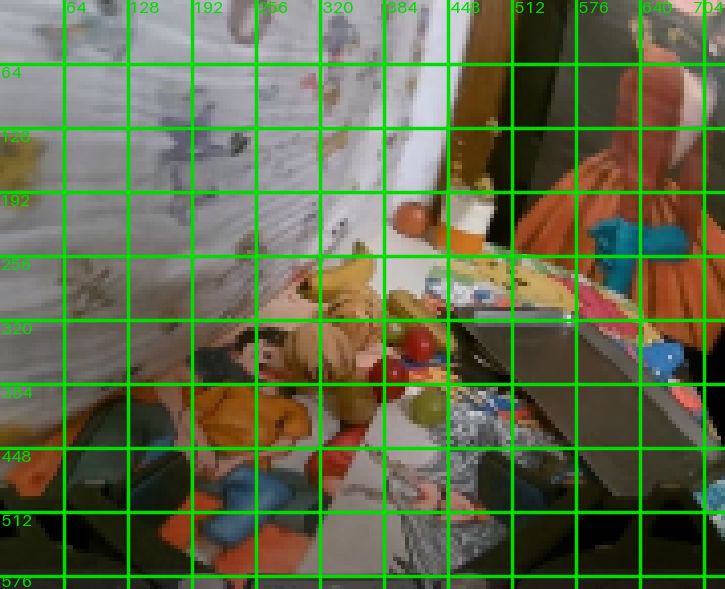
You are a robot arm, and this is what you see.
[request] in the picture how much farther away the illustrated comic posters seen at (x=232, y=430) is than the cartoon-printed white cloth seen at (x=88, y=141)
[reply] Approximately 101 millimeters.
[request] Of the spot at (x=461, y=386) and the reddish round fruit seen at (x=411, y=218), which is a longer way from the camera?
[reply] The reddish round fruit seen at (x=411, y=218).
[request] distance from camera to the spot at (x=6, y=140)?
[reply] Approximately 113 millimeters.
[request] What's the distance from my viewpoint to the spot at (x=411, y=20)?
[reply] Approximately 494 millimeters.
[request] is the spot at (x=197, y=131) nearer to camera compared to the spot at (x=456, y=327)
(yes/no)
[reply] Yes.
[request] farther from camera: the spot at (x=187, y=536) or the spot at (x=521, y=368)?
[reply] The spot at (x=521, y=368).
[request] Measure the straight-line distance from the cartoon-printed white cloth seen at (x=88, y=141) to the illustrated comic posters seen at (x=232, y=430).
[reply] Approximately 181 millimeters.
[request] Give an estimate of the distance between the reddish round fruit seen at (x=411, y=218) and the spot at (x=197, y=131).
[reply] Approximately 549 millimeters.
